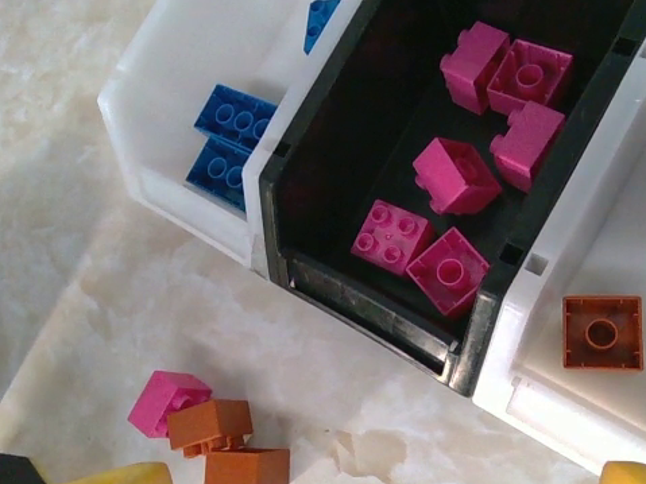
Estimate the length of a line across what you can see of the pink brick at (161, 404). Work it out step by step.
Actual size: about 4.0 cm
Opposite edges: (137, 429), (191, 375)
Size in the image = sqrt((191 - 137)^2 + (429 - 375)^2) = 76 px
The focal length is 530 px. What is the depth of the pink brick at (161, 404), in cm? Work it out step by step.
Distance from the camera = focal length * actual size / size in the image = 530 * 4.0 / 76 = 27.9 cm
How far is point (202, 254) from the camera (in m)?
0.337
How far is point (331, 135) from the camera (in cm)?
24.9
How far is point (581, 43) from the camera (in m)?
0.244
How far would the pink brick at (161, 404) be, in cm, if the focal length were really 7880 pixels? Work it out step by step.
Distance from the camera = focal length * actual size / size in the image = 7880 * 4.0 / 76 = 414.7 cm
